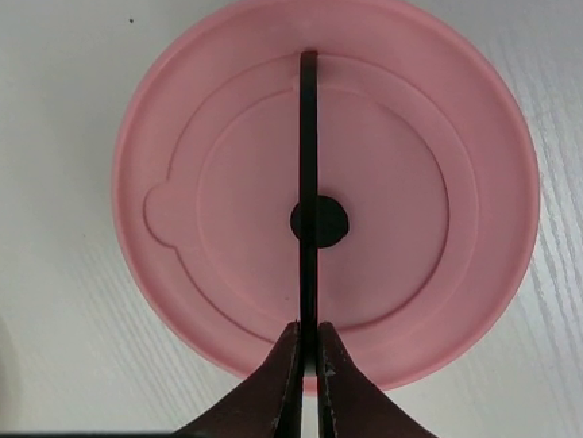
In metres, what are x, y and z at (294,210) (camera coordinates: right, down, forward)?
(0.001, -0.003, 0.169)

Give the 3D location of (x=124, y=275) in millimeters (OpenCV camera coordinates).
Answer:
(-81, 28, 261)

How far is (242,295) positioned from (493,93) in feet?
0.33

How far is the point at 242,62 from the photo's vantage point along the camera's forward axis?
162 mm

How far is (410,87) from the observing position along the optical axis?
6.19 inches

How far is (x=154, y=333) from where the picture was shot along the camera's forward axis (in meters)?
0.27

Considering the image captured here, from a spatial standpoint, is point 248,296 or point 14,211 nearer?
point 248,296

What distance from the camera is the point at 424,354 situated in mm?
170

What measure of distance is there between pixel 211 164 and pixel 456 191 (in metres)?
0.08

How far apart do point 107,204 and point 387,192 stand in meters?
0.14

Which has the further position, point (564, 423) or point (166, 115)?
point (564, 423)

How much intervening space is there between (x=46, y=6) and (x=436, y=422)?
260 mm

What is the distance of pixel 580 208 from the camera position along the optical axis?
0.716 feet

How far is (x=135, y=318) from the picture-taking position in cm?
26.7

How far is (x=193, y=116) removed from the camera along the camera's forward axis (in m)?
0.17

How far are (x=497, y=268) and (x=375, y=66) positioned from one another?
0.07m

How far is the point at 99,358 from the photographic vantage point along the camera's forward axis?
10.89 inches

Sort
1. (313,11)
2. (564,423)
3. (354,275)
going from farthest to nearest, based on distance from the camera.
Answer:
(564,423) → (354,275) → (313,11)

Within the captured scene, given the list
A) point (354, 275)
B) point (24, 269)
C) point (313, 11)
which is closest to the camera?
point (313, 11)

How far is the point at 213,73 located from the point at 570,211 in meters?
0.16

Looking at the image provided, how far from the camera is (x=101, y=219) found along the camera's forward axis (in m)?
0.26

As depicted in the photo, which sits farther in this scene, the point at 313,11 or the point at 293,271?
the point at 293,271

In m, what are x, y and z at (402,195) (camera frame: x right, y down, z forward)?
(0.036, -0.007, 0.168)
